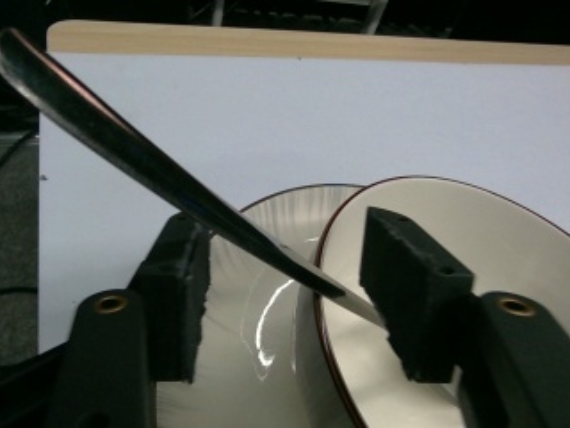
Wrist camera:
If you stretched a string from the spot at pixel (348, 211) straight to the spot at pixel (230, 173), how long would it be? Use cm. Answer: 13.7 cm
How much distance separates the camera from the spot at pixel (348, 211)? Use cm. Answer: 11.0 cm
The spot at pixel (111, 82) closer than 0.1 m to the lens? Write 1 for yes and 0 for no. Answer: 0
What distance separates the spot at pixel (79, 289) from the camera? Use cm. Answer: 16.1 cm
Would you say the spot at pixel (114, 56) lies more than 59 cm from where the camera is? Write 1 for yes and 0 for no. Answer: 0
